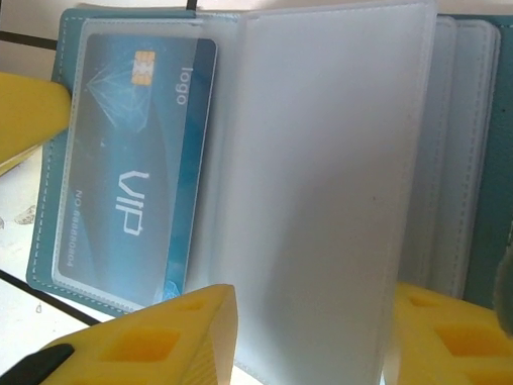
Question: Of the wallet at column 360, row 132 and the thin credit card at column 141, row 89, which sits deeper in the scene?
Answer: thin credit card

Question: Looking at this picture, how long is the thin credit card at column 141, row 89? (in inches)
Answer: 3.5

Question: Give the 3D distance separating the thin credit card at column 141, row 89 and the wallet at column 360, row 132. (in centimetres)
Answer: 7.8

